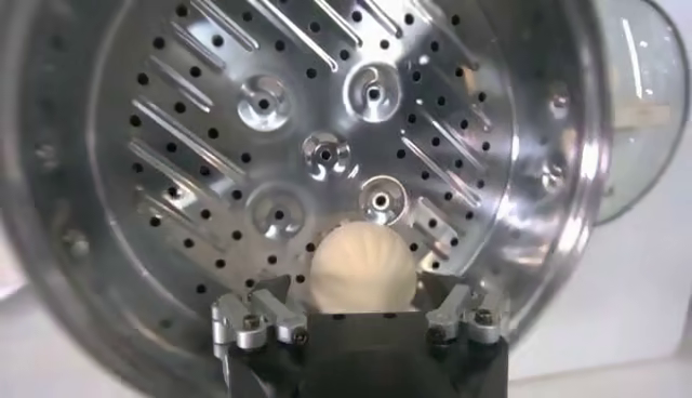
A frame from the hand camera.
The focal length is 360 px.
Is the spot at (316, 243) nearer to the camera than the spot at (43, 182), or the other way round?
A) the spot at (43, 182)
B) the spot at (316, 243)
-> A) the spot at (43, 182)
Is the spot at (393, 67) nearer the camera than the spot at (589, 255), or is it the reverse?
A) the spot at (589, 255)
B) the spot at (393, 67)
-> B) the spot at (393, 67)
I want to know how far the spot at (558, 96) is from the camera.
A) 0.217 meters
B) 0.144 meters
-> A) 0.217 meters
